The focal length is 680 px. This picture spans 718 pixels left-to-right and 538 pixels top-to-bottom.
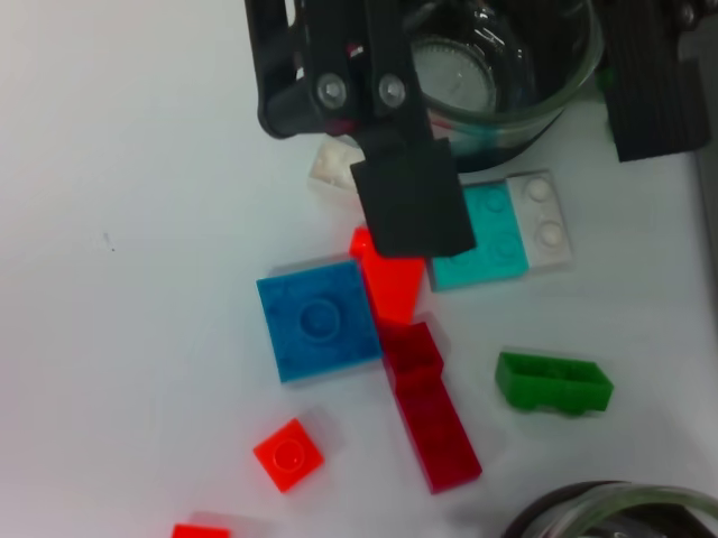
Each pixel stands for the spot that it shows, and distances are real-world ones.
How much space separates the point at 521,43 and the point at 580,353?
0.344 ft

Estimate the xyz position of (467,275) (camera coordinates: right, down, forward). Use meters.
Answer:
(0.032, 0.001, 0.217)

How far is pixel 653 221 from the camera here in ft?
0.776

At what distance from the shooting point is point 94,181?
0.704 feet

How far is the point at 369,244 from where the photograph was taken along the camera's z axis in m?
0.214

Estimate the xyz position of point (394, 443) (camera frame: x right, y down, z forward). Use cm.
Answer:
(0.9, 5.2, 20.8)

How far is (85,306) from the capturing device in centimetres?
20.5

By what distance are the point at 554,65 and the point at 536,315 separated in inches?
3.13

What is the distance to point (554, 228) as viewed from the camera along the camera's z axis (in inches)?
8.98

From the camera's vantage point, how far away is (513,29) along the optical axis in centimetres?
22.8

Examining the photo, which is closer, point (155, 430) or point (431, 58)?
point (155, 430)

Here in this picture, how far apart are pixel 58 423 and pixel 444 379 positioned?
0.376ft

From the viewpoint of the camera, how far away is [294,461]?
20.2 cm

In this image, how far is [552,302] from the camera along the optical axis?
22.5cm

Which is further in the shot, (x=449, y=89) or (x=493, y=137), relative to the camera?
(x=449, y=89)

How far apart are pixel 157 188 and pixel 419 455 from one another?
0.116 metres
